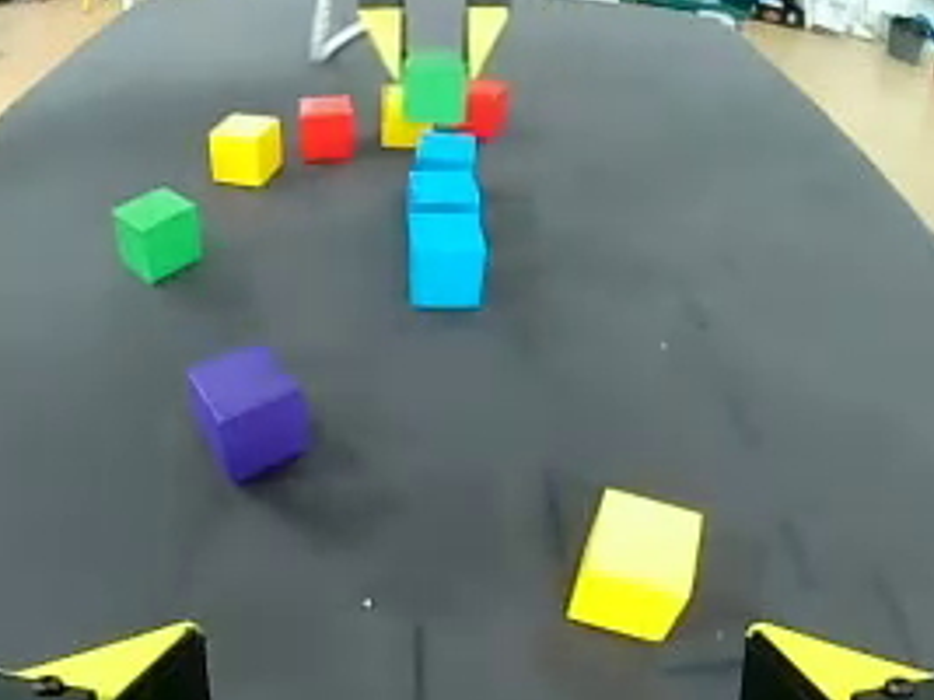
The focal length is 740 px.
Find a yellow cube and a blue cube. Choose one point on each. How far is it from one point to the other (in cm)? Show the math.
Yellow cube: pixel (638, 561), depth ~ 19.4 cm
Blue cube: pixel (446, 236), depth ~ 30.6 cm
Gap across the image ~ 12.5 cm
Depth gap = 30.6 - 19.4 = 11.2 cm
Straight-line distance = sqrt(gap across the image**2 + depth gap**2) = sqrt(12.5**2 + 11.2**2) = 16.8 cm
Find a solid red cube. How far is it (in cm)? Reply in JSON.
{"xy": [327, 120], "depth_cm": 39.6}
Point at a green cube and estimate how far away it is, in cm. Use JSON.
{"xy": [155, 229], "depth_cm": 29.7}
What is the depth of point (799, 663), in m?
0.087
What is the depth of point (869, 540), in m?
0.244
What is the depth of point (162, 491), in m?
0.229
